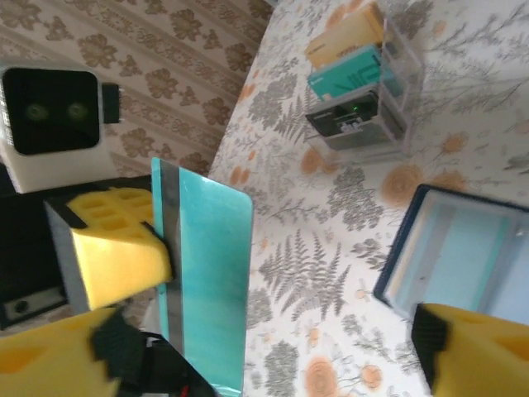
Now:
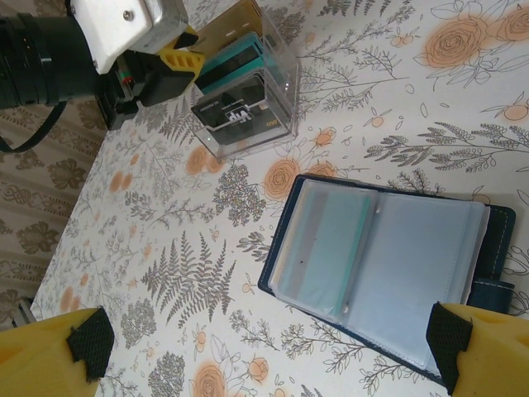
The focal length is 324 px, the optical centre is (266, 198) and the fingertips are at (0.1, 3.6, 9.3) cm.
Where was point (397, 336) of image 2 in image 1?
out of view
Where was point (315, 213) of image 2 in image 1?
[439, 228]
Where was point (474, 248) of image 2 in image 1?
out of view
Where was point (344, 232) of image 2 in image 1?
[474, 253]
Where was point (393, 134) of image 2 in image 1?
out of view
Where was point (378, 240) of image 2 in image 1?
[518, 267]
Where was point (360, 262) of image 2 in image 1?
[494, 289]
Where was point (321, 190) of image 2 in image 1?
[448, 204]
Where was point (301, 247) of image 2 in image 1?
[422, 263]
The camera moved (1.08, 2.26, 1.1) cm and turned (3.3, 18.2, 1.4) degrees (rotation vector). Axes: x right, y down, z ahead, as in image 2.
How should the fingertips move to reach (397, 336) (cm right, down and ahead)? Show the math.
Same point in image 1: out of view, so can't triangulate
Estimated depth ≈ 18.6 cm
Right of the camera = (x - centre x) * depth / focal length = (397 - 266) * 18.6 / 324 = 7.5 cm
Down from the camera = (y - centre y) * depth / focal length = (336 - 198) * 18.6 / 324 = 7.9 cm
From the fingertips = (right, down, depth) - fingertips = (7.5, 7.9, 18.6) - (0.1, 3.6, 9.3) = (7.4, 4.3, 9.3) cm
Between the fingers? no
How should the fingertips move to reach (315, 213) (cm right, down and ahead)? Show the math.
Same point in image 1: (439, 228)
Lens distortion: small
Corrected for the turn = (439, 228) rotated by (-3.3, -18.2, -1.4) degrees = (324, 240)
Shift in y = 240 - 213 = 27 px
Pixels from centre = 240 - 198 = 42 px
Depth = (focal length * move down - pixels from centre * move ahead) / shift = (324 * 2.26 - 42 * 1.1) / 27 = (732.24 - 46.2) / 27 = 686.04 / 27 = 25.4 cm
Right of the camera = (x - centre x) * depth / focal length = (315 - 266) * 25.4 / 324 = 3.8 cm
Down from the camera = (y - centre y) * depth / focal length = (213 - 198) * 25.4 / 324 = 1.2 cm
From the fingertips = (right, down, depth) - fingertips = (3.8, 1.2, 25.4) - (0.1, 3.6, 9.3) = (3.7, -2.4, 16.1) cm
Between the fingers? no
